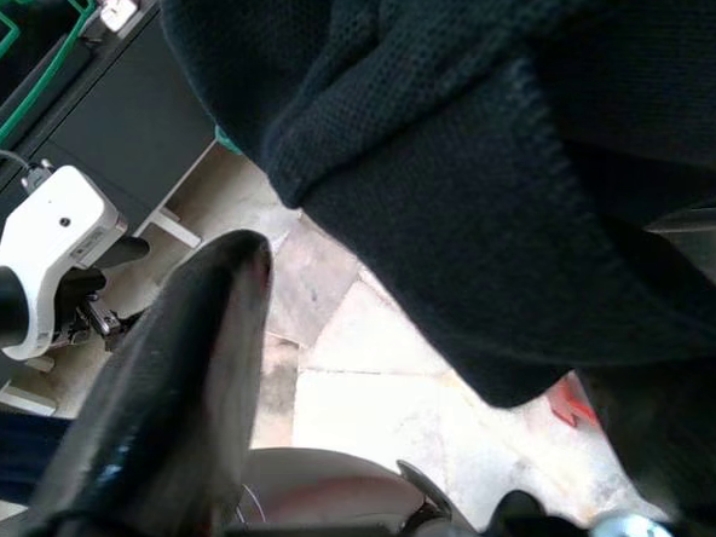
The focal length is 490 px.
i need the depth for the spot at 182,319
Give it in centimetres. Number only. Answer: 6.5
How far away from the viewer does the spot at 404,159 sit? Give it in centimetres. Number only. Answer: 6.0
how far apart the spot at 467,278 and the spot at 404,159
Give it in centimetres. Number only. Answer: 1.7
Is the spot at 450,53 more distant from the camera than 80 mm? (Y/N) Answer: N
